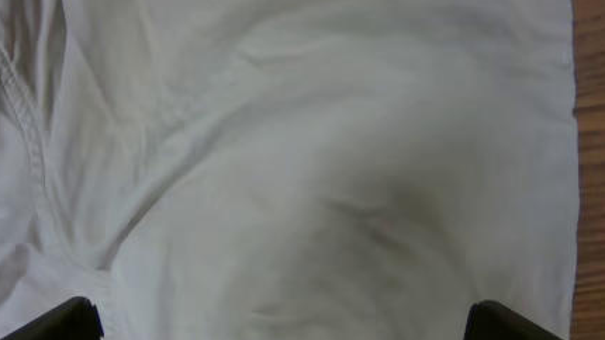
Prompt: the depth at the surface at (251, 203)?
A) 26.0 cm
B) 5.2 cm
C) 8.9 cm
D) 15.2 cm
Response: A) 26.0 cm

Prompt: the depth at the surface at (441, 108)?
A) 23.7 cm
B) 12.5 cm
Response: A) 23.7 cm

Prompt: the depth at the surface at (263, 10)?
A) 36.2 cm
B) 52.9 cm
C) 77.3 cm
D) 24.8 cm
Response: D) 24.8 cm

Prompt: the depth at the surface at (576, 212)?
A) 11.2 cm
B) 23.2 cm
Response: B) 23.2 cm

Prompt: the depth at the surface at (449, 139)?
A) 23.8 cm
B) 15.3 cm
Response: A) 23.8 cm

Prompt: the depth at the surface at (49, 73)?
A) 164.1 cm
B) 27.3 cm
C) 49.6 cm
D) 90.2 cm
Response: B) 27.3 cm

